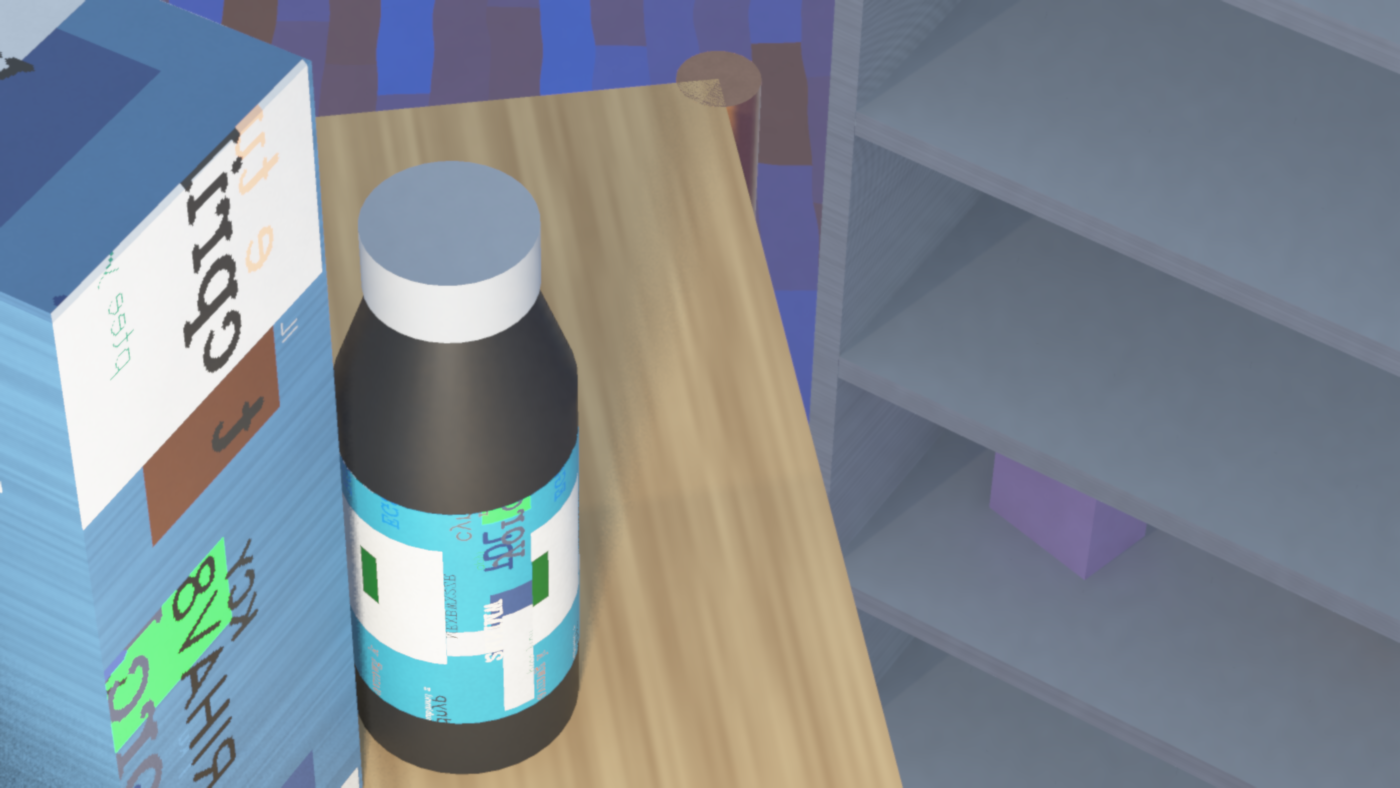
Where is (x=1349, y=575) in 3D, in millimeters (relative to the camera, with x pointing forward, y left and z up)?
(1857, -323, -90)

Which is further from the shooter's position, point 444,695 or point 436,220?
point 444,695

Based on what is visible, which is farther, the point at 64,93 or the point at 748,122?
the point at 748,122

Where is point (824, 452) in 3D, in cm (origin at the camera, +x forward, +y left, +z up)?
(201.2, -6.7, -3.2)

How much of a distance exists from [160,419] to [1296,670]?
60.83 inches

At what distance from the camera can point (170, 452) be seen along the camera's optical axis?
561mm

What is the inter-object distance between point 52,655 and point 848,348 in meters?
1.40

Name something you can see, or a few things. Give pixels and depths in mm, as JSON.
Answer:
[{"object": "bottle", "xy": [459, 475], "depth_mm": 626}]

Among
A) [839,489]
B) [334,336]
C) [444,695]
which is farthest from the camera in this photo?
[839,489]

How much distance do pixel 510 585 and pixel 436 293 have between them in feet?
0.22

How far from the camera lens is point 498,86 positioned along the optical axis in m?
2.64

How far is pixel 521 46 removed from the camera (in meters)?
2.67

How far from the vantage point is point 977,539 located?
6.886 feet

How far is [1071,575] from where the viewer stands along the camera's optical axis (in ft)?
6.83

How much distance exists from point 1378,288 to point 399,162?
1028 mm

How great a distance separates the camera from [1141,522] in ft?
6.86

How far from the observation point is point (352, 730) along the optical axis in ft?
2.18

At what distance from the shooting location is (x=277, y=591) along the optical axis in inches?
24.16
